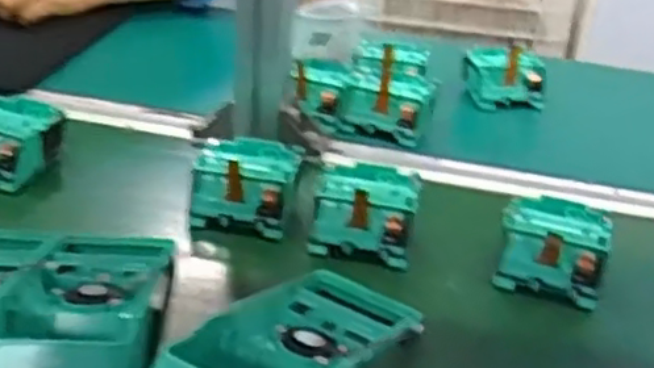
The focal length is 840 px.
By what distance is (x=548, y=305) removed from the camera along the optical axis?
0.581 meters

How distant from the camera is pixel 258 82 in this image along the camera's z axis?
0.697 m

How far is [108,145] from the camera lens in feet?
2.414

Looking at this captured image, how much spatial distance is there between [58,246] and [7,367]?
0.148m

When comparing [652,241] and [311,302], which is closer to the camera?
[311,302]

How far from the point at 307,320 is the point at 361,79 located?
315mm

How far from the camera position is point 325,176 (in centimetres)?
62.5

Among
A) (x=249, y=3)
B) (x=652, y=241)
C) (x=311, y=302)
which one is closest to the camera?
(x=311, y=302)

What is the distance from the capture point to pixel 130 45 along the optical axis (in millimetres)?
995

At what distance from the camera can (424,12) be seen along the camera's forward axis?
1.639 m

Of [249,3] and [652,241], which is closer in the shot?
[652,241]

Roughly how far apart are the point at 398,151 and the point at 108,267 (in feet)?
0.916

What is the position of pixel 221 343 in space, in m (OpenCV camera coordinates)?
(-0.059, 0.090, 0.483)

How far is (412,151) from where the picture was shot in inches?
29.40

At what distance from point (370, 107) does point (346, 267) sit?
0.664 feet

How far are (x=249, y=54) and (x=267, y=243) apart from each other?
0.535 ft

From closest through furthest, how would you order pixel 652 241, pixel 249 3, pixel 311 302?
1. pixel 311 302
2. pixel 652 241
3. pixel 249 3

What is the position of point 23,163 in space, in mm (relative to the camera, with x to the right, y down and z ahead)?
(-231, -16, 656)

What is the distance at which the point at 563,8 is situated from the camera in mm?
1557

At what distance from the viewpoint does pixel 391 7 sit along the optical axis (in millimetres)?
1636

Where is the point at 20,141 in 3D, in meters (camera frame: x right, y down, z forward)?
(-0.232, -0.033, 0.651)

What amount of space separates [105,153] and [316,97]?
0.619 feet

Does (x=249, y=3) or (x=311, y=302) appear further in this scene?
(x=249, y=3)
